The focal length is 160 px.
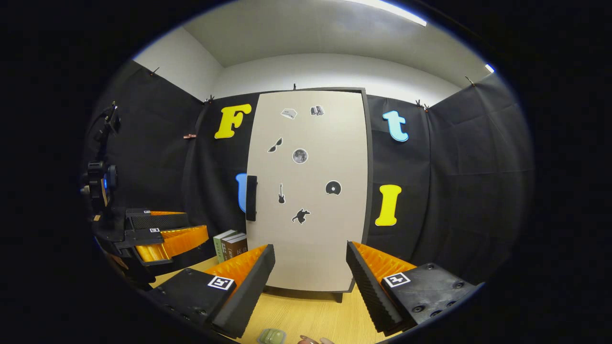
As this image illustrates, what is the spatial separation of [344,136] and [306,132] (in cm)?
11.2

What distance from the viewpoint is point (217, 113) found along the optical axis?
1023 mm

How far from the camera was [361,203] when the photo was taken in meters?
0.39

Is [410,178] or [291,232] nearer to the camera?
[291,232]

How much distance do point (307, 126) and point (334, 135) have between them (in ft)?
0.30

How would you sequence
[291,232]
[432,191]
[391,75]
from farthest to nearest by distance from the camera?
[391,75], [432,191], [291,232]

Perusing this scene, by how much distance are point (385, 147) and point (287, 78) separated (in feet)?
3.46

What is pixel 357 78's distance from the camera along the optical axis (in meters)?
1.03

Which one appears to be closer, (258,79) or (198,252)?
(198,252)

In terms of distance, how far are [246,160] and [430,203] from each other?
1298mm

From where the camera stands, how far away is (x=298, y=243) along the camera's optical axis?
401mm

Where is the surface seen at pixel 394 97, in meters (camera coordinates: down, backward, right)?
(-0.716, -0.939, 0.704)

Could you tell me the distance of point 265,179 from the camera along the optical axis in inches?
17.04

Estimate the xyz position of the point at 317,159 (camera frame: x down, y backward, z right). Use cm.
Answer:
(-5.2, -42.5, 2.9)

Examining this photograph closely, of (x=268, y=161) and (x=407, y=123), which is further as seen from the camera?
(x=407, y=123)

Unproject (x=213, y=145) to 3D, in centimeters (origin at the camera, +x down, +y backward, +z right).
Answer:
(-25.7, -98.8, -70.6)

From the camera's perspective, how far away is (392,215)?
839mm

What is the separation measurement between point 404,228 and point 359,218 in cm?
72.2

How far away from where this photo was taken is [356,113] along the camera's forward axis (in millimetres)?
415

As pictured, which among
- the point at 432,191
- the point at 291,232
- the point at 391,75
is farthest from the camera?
the point at 391,75

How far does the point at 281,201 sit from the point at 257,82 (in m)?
1.32

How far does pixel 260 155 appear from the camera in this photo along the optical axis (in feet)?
1.45

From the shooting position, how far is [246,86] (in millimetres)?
1105
